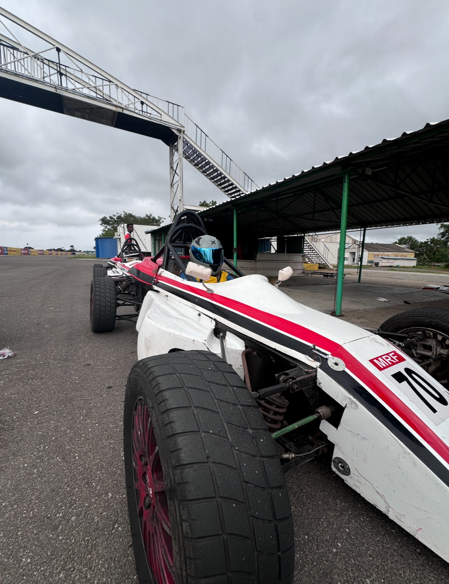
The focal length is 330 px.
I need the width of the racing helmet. 28 cm
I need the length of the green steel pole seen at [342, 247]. 199 cm
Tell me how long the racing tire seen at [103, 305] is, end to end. 54 cm
